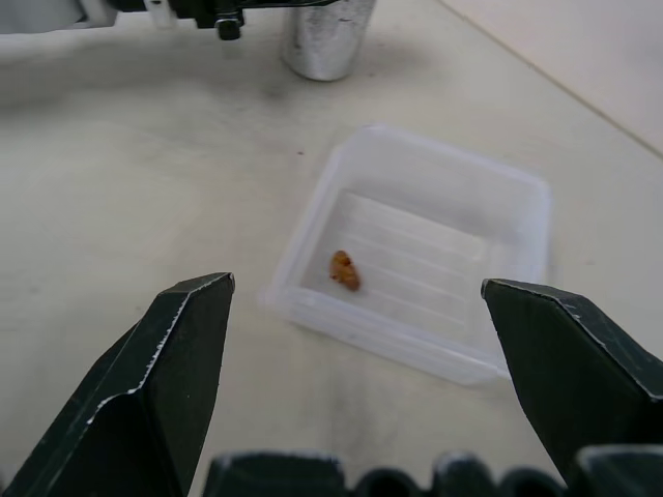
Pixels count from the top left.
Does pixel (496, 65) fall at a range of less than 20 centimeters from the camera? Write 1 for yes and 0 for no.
0
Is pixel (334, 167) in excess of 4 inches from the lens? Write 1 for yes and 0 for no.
1
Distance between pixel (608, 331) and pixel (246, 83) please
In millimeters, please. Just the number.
249
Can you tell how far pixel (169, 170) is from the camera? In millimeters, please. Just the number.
219
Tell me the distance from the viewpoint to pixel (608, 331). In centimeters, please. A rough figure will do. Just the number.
7
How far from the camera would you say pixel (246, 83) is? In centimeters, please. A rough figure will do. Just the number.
26
